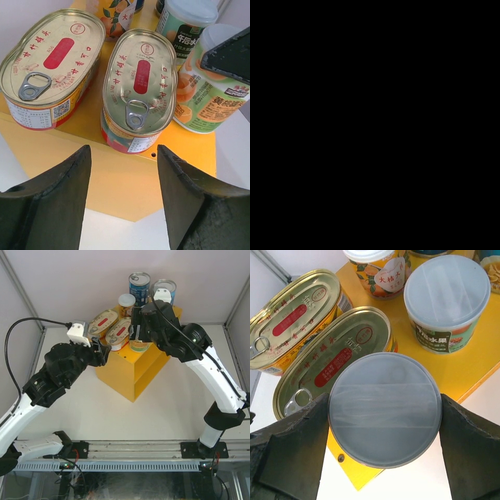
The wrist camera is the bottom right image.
How far are the gripper fingertips from the small round can at (385, 416)? Answer: 20 millimeters
